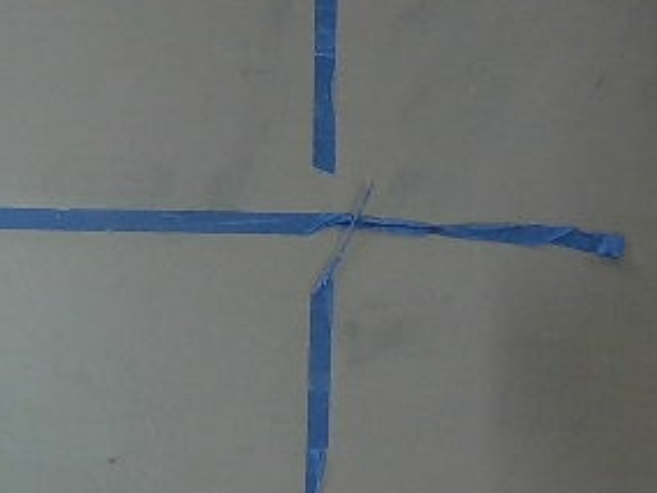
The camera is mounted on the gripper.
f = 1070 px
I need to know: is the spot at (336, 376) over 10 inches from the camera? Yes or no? yes
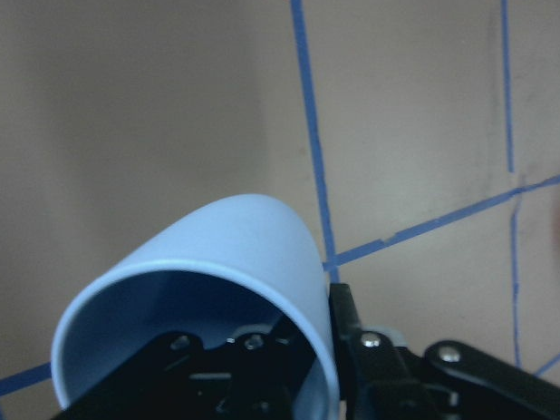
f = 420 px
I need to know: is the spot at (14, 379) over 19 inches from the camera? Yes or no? no
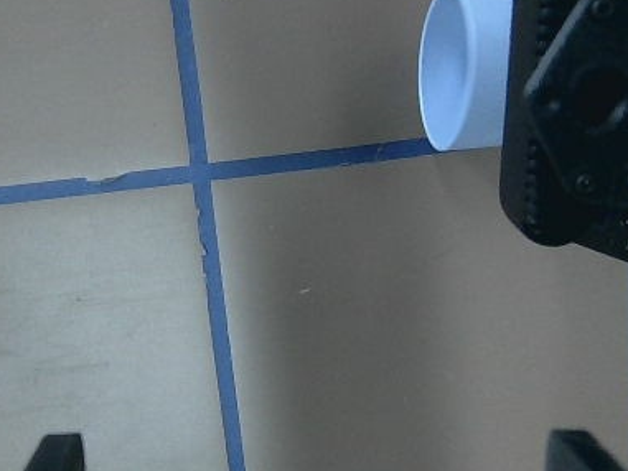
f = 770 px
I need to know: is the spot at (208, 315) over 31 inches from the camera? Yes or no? no
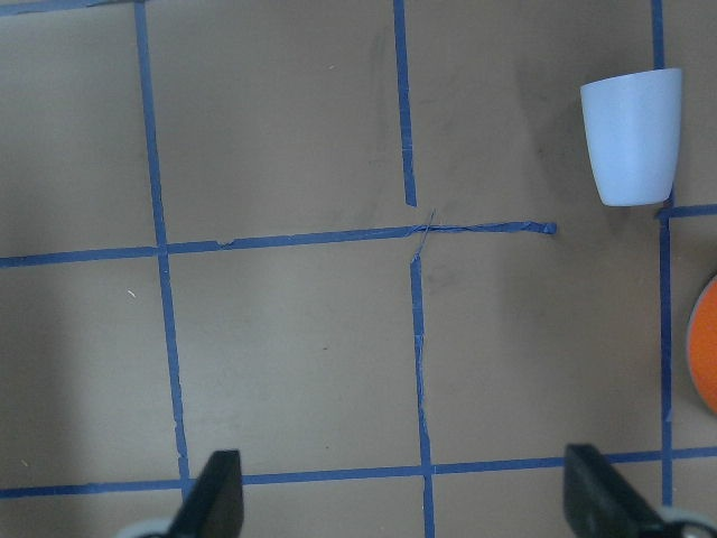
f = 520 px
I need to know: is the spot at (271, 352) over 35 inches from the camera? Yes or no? no
